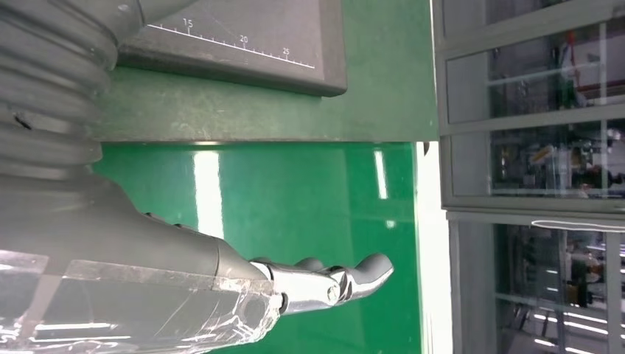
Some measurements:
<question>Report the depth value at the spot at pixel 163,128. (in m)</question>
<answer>0.240 m, roughly.</answer>
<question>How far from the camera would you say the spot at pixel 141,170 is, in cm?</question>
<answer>I'd estimate 25.2 cm.</answer>
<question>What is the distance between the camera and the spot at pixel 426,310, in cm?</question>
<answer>68.7 cm, roughly.</answer>
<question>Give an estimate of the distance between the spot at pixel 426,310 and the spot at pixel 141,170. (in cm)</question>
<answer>I get 64.9 cm.</answer>
